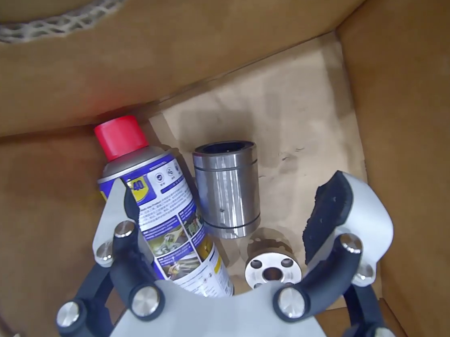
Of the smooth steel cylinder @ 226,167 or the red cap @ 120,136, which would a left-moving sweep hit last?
The red cap.
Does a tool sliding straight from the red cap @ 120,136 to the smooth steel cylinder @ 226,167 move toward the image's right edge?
Yes.
